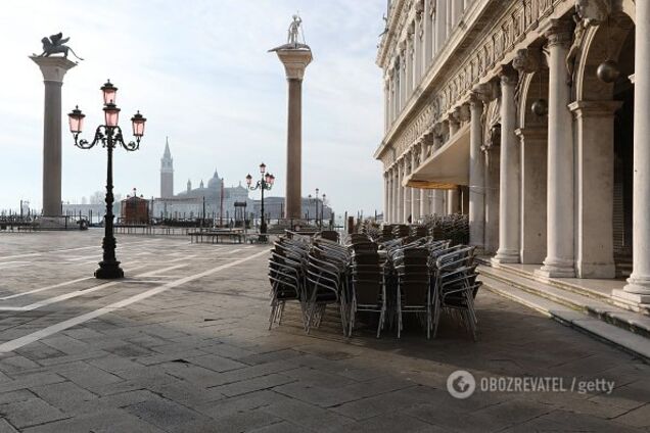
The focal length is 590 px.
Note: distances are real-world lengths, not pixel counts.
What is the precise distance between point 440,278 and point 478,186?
9.19 m

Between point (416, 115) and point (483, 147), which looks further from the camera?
point (416, 115)

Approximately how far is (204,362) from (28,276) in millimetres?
8358

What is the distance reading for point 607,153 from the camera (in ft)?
29.6

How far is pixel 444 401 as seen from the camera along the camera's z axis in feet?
12.7

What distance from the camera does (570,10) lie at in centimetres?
896

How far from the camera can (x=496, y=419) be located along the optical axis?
11.7ft

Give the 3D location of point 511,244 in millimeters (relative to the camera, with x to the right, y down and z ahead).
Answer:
(3829, 577, 12047)

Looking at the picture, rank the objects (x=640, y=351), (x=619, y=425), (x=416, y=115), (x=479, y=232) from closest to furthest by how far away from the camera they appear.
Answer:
(x=619, y=425) → (x=640, y=351) → (x=479, y=232) → (x=416, y=115)

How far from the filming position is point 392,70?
41188 mm

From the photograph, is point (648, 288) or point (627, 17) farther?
point (627, 17)

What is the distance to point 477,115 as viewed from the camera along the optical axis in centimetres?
1505

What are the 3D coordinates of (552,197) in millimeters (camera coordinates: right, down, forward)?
(3657, -304, 9438)

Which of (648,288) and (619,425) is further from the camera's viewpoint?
(648,288)

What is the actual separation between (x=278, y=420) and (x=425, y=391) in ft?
3.74

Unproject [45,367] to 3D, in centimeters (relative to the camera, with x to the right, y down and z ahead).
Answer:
(-223, 121, 469)

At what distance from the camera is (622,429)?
11.1 feet

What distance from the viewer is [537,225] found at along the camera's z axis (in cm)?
1159

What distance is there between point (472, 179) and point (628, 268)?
501 cm

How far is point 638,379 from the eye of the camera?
439cm

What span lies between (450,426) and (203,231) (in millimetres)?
29559

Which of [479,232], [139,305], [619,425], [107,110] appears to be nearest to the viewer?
[619,425]

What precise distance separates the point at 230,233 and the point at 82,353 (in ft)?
73.9
